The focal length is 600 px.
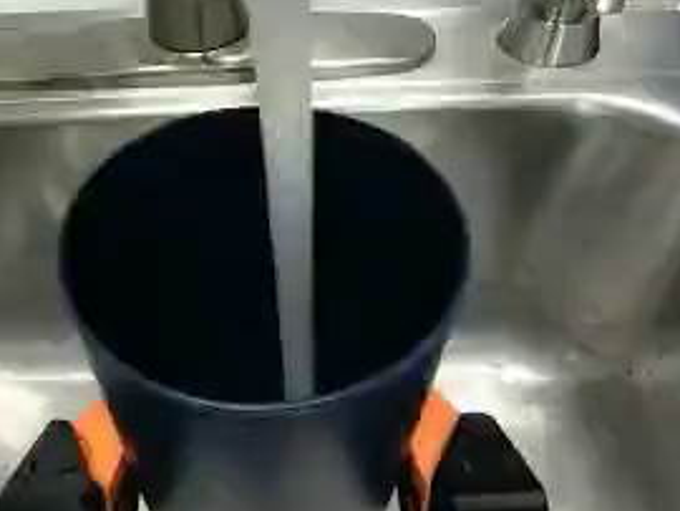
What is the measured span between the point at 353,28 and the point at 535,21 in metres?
0.097

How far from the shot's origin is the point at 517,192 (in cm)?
36.2

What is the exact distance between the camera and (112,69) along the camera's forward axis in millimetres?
320

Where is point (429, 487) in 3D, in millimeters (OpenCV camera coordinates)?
(20, 53, 140)

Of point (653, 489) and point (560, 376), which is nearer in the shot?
point (653, 489)

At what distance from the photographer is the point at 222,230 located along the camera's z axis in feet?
0.460

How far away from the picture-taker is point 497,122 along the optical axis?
0.336m

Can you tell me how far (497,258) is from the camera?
39.7 cm

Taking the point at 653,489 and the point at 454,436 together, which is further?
the point at 653,489

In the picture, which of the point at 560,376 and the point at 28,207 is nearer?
the point at 28,207

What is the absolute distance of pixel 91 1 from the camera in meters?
0.383

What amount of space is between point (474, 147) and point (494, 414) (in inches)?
7.54

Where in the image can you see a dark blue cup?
(265, 497)

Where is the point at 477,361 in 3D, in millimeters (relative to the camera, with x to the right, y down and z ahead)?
(96, 77, 445)

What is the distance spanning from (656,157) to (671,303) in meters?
0.082

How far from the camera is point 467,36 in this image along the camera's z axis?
1.193ft

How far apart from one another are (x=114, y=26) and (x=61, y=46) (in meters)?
0.033

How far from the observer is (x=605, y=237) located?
1.200 ft
